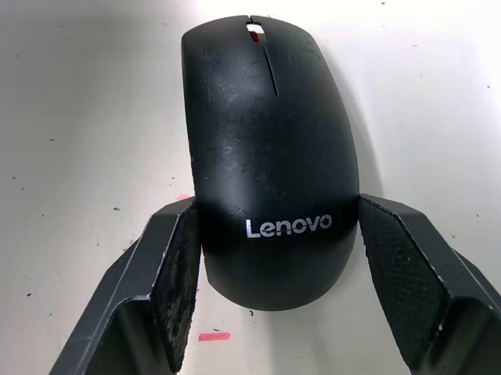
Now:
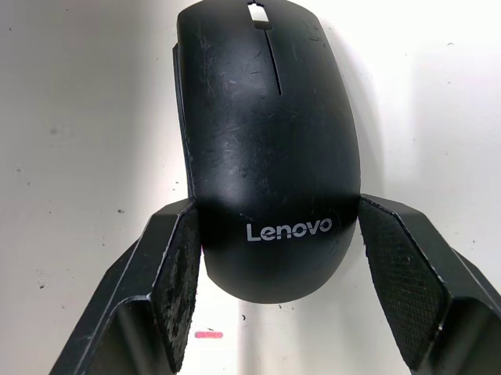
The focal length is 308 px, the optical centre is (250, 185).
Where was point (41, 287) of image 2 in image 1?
[28, 294]
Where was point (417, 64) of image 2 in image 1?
[392, 69]
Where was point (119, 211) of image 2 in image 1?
[115, 209]
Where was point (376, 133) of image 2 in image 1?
[365, 126]
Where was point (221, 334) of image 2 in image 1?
[228, 335]
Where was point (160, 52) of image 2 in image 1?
[156, 67]
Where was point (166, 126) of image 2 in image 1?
[164, 130]
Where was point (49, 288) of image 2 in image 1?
[36, 296]
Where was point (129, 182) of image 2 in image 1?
[127, 182]
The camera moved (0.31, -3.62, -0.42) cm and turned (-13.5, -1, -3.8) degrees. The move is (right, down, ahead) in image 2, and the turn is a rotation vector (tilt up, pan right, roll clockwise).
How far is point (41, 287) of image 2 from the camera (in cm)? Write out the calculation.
In image 1: (28, 294)
Lens distortion: small
Without the rotation = (28, 294) rotated by (13.5, 1, 3.8) degrees = (42, 203)
Shift in y = 203 - 287 = -84 px
Pixels from centre = 203 - 185 = 18 px
Depth = (focal length × move down - pixels from centre × move ahead) / shift = (308 × (-3.62) - 18 × (-0.42)) / (-84) = (-1114.96 - (-7.56)) / (-84) = -1107.4 / (-84) = 13.2 cm
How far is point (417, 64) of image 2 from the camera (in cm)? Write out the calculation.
In image 1: (392, 69)
Lens distortion: small
Without the rotation = (392, 69) rotated by (13.5, 1, 3.8) degrees = (428, -13)
Shift in y = -13 - 64 = -77 px
Pixels from centre = -13 - 185 = -198 px
Depth = (focal length × move down - pixels from centre × move ahead) / shift = (308 × (-3.62) - (-198) × (-0.42)) / (-77) = (-1114.96 - 83.16) / (-77) = -1198.12 / (-77) = 15.6 cm
